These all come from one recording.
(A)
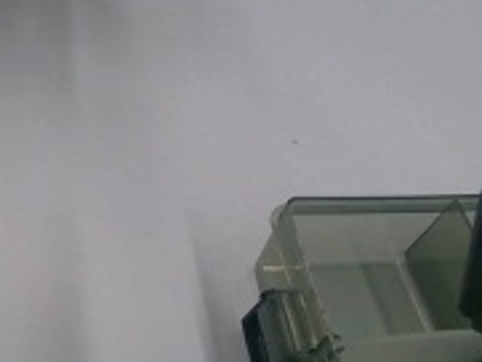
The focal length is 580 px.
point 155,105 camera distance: 0.265 m
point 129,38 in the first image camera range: 0.289 m
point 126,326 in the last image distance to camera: 0.195 m
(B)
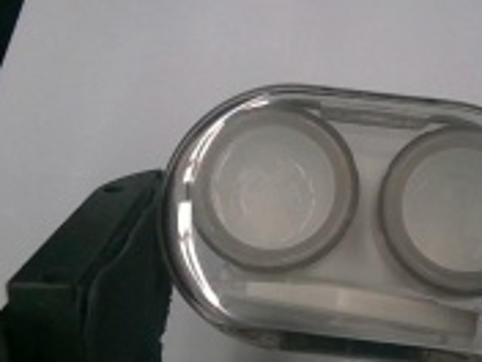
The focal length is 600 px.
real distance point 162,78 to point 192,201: 0.102 m
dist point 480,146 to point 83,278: 0.055 m
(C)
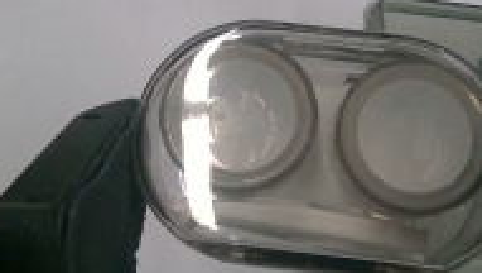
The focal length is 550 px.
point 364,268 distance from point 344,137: 0.020 m
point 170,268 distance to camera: 0.190 m
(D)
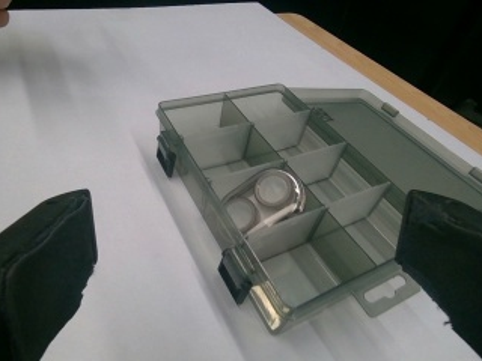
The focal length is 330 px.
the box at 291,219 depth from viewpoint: 0.208 m
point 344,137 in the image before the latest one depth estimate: 0.083 m
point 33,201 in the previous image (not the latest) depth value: 0.069 m
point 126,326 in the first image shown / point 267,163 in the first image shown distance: 0.100 m
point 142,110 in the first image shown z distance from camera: 0.260 m
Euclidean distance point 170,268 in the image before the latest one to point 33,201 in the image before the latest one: 0.126 m
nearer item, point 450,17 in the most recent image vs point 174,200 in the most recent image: point 174,200 in the most recent image
